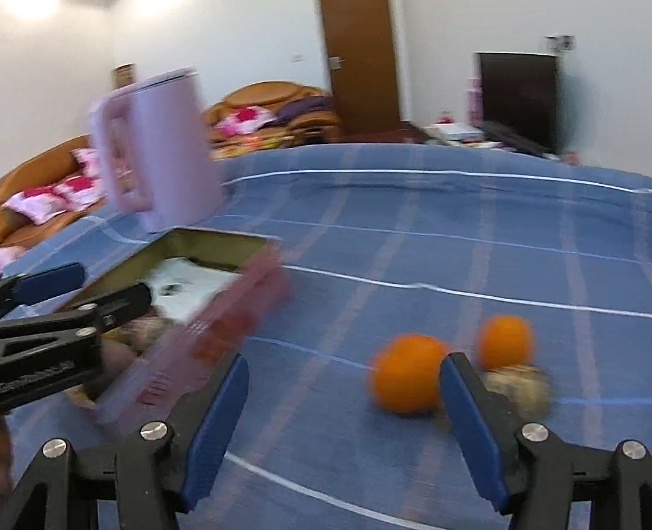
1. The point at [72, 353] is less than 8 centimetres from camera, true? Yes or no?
No.
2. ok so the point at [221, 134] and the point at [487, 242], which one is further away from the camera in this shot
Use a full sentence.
When the point at [221, 134] and the point at [487, 242] are compared by camera distance, the farther is the point at [221, 134].
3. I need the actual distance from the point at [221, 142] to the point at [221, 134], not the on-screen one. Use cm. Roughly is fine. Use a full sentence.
The segment joining the point at [221, 142] and the point at [221, 134] has a length of 14 centimetres.
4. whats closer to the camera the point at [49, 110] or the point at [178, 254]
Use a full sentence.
Of the point at [49, 110] and the point at [178, 254], the shallower in depth is the point at [178, 254].
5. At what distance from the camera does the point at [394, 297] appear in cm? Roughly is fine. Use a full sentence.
In camera coordinates, the point at [394, 297] has a depth of 28 centimetres.
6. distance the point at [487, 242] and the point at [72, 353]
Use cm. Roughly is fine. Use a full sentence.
The point at [72, 353] lies at a distance from the point at [487, 242] of about 34 centimetres.
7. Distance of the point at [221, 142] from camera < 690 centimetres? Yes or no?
Yes.
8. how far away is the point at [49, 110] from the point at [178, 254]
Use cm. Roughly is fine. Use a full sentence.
Going straight from the point at [178, 254] to the point at [49, 110] covers 353 centimetres.
